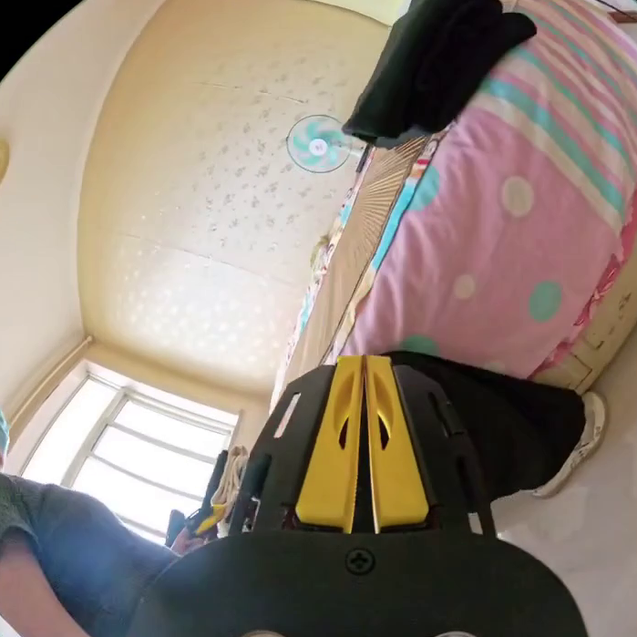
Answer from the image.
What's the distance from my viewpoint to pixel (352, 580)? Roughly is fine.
3 cm
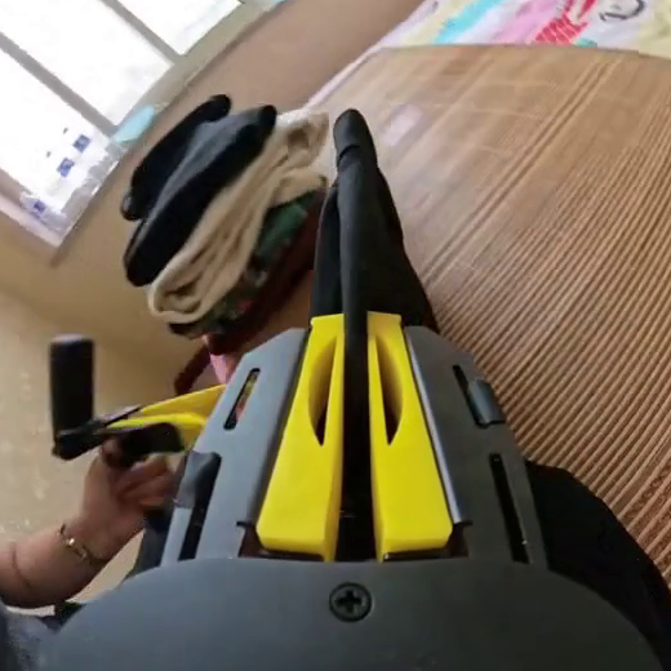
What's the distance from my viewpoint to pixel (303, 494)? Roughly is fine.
7 cm
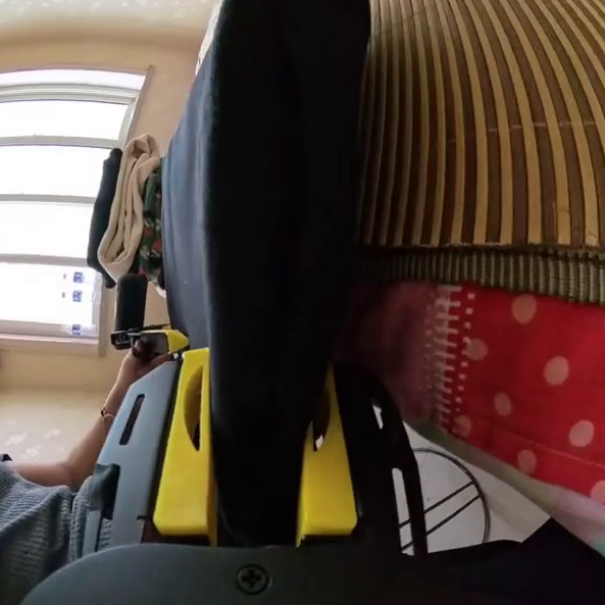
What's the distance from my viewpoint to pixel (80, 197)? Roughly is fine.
131 cm
